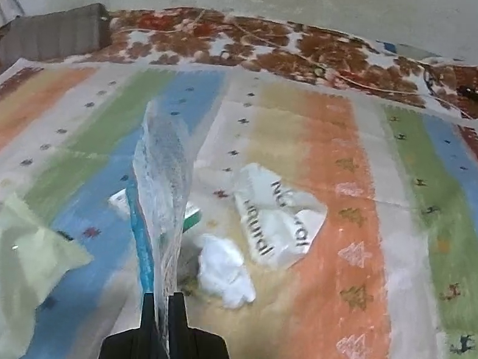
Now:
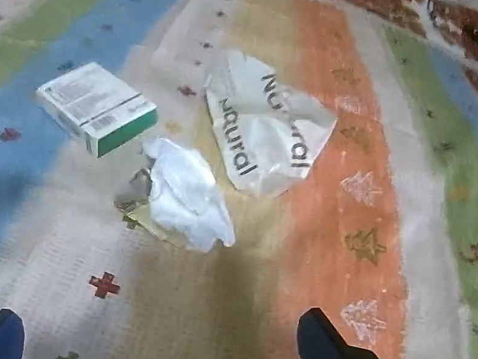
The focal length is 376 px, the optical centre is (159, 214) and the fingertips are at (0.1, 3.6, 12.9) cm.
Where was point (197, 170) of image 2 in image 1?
[229, 254]
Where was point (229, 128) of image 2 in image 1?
[251, 221]
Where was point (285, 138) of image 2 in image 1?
[291, 226]
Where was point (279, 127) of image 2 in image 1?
[286, 218]
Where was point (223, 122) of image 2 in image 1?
[247, 218]
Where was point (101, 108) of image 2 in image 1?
[160, 212]
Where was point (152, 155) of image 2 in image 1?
[199, 245]
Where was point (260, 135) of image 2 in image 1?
[274, 225]
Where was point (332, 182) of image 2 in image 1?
[331, 253]
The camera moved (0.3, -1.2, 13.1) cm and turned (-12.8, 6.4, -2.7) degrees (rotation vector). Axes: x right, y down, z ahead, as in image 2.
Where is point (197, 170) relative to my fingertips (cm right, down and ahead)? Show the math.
In image 1: (229, 254)
Lens distortion: too large to triangulate
Depth ~ 27.3 cm
Right of the camera = (x - centre x) * depth / focal length = (197 - 159) * 27.3 / 376 = 2.8 cm
Down from the camera = (y - centre y) * depth / focal length = (170 - 214) * 27.3 / 376 = -3.2 cm
From the fingertips = (right, down, depth) - fingertips = (2.8, -3.2, 27.3) - (0.1, 3.6, 12.9) = (2.7, -6.8, 14.4) cm
Between the fingers? no
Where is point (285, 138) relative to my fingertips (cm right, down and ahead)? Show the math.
In image 1: (291, 226)
Lens distortion: small
Corrected for the turn = (291, 226) rotated by (12.8, -6.4, 2.7) degrees = (248, 147)
Disparity in x = 248 - 285 = -37 px
Pixels from centre = 248 - 159 = 89 px
Depth = (focal length * move right - pixels from centre * move ahead) / disparity = (376 * 0.3 - 89 * 13.1) / (-37) = (112.8 - 1165.9) / (-37) = -1053.1 / (-37) = 28.5 cm
Right of the camera ~ 10.1 cm
Down from the camera ~ -6.1 cm
From the fingertips = (right, down, depth) - fingertips = (10.1, -6.1, 28.5) - (0.1, 3.6, 12.9) = (10.0, -9.7, 15.6) cm
Between the fingers? no
